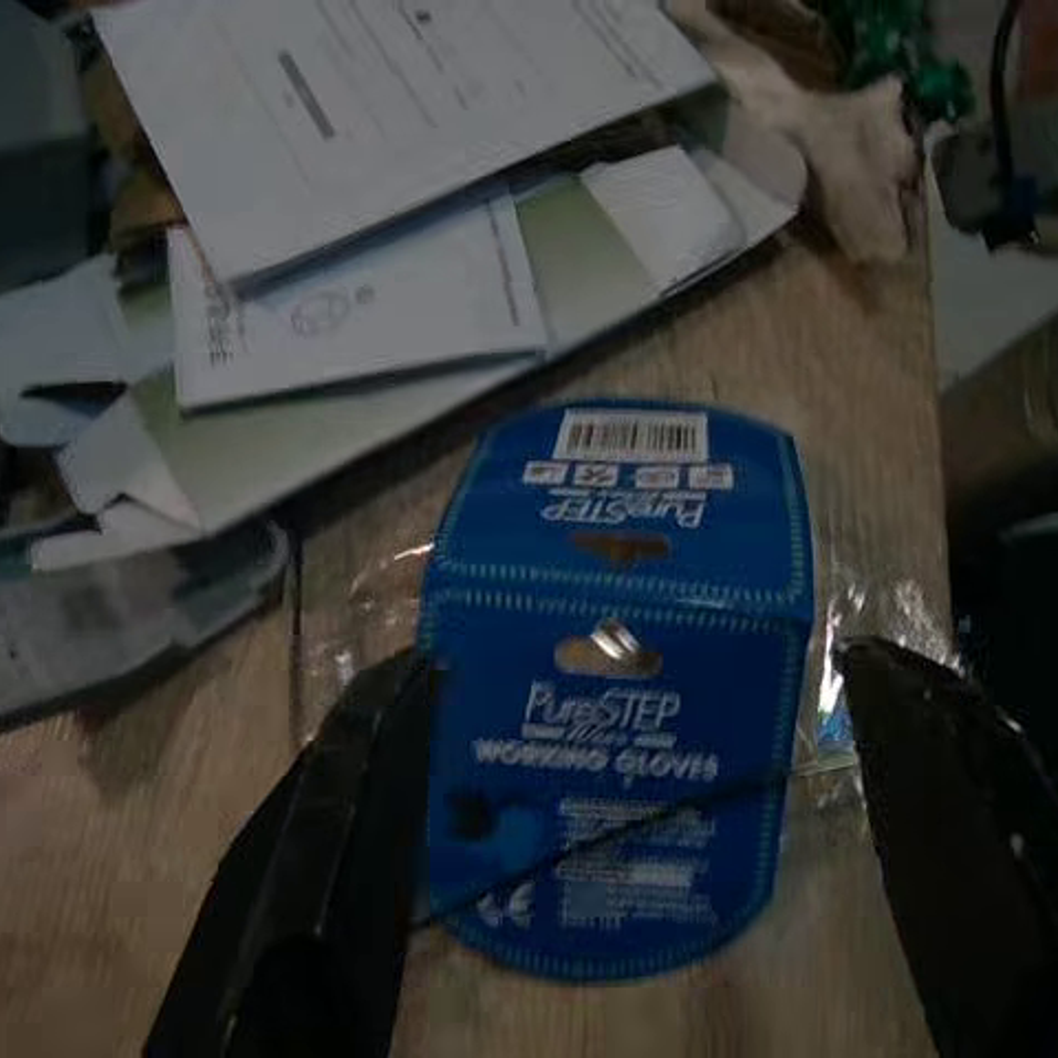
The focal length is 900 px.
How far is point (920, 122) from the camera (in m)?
0.241
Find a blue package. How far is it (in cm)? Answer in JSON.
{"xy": [620, 585], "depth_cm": 16.8}
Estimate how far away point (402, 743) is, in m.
0.092
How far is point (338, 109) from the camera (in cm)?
22.7
